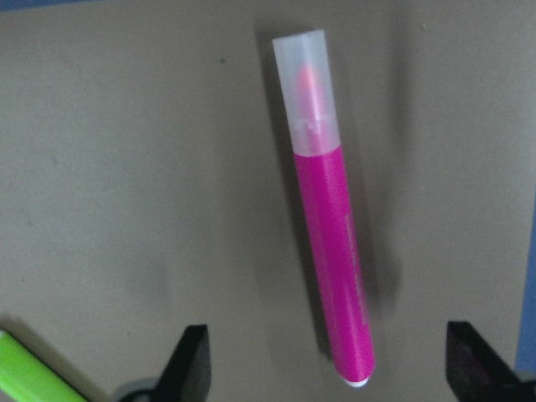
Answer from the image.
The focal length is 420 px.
### am i left of the green pen @ [27, 379]
no

### In gripper-forward terms, how far away is the green pen @ [27, 379] from the tips?
around 0.3 inches

### In the wrist camera's image, what's the vertical gap between the pink pen @ [301, 54] and the gripper's pointing direction?
3.9 inches up

### side-to-side offset of the pink pen @ [301, 54] from fingertips
0.4 inches left

